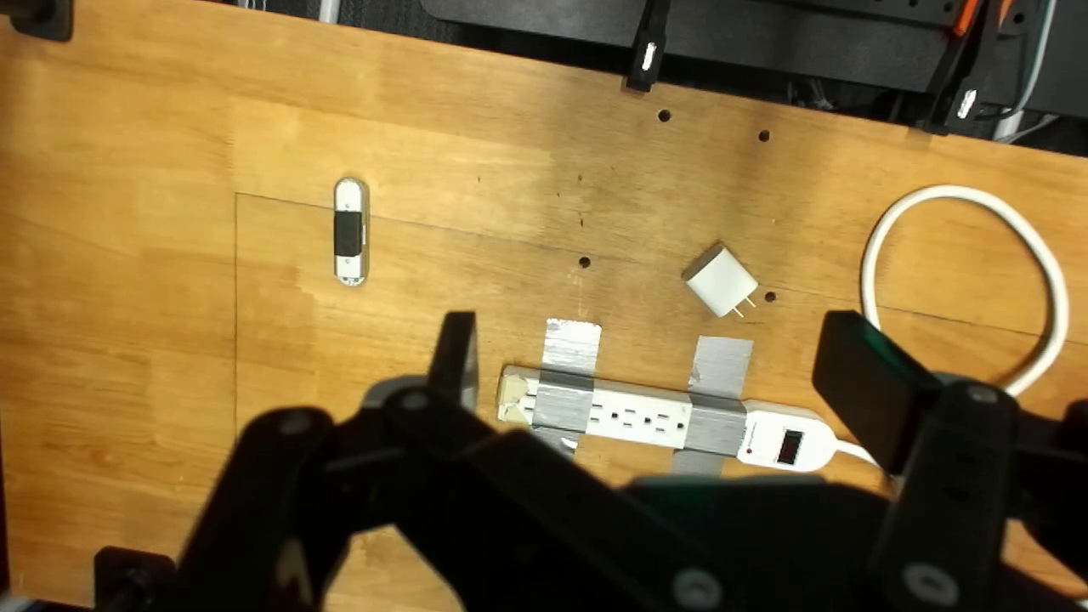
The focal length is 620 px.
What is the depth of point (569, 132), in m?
0.505
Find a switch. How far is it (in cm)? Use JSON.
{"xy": [788, 447], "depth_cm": 53.4}
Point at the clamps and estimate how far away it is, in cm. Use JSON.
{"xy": [651, 50], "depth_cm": 47.1}
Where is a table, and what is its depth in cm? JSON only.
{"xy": [127, 340], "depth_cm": 58.1}
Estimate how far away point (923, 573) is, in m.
0.068
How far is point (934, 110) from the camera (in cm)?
47.4
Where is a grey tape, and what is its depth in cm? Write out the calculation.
Position in the image: (720, 426)
Edge pixels: (689, 421), (744, 430)
Size in the image = sqrt((744 - 689)^2 + (430 - 421)^2) = 56 px
Physical size: about 4.7 cm
Distance = focal length * physical size / size in the image = 620 * 4.7 / 56 = 52.0 cm
